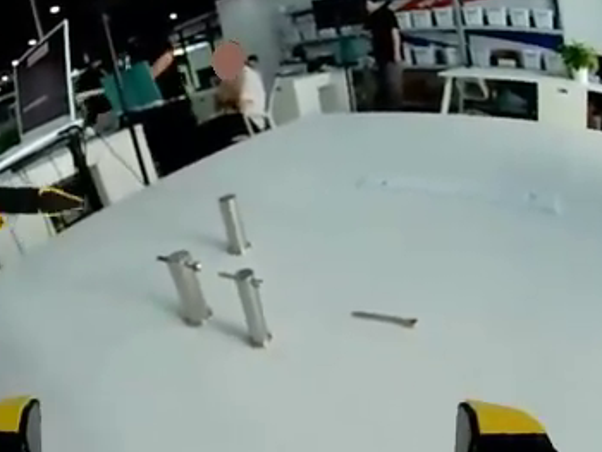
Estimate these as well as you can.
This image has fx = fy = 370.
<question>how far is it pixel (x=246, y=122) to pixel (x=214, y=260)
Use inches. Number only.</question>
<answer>103.1</answer>
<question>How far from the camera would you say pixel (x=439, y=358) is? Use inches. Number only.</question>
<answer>9.0</answer>
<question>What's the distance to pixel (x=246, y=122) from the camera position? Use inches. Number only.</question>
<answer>112.0</answer>
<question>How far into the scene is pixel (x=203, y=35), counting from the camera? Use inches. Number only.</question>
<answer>211.4</answer>
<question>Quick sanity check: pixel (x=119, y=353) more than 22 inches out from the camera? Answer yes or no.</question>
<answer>No</answer>
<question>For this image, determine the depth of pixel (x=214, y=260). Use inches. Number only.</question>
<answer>15.5</answer>
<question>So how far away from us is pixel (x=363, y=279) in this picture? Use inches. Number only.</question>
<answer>12.9</answer>
